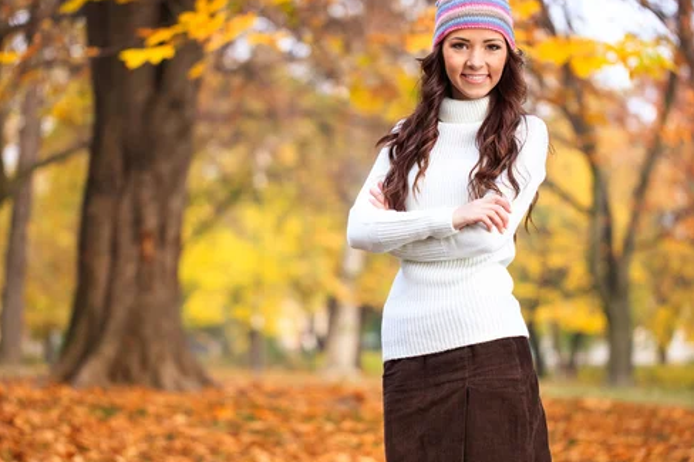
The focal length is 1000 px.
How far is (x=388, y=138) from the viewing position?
3441 mm

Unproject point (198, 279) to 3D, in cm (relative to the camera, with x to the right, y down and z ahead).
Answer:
(-474, 154, 3202)

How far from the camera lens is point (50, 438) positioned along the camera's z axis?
23.7 feet

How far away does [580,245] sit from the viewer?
98.3 ft

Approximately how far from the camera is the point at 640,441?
9014mm

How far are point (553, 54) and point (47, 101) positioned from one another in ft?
49.2

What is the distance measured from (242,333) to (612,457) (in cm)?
3749

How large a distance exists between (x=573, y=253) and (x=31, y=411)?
23.6 m

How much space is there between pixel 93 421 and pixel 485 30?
5893 mm

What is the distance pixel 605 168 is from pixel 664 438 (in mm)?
17680

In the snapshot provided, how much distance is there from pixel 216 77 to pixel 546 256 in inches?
544

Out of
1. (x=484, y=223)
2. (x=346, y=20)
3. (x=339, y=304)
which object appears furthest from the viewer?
(x=339, y=304)

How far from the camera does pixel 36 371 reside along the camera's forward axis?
14.8m

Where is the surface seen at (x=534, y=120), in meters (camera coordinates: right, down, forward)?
(0.61, -0.36, 3.26)

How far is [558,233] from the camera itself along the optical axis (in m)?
30.1

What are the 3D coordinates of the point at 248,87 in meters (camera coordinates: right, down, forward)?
(-1.94, -2.82, 19.69)

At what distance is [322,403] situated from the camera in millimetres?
11014

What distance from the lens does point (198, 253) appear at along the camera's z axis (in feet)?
103

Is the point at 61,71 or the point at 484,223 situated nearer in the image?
the point at 484,223

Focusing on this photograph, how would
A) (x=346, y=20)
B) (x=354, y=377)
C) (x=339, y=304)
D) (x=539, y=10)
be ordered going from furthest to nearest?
(x=339, y=304) → (x=354, y=377) → (x=346, y=20) → (x=539, y=10)

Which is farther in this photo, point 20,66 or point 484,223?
point 20,66

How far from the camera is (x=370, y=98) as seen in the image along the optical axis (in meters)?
13.5
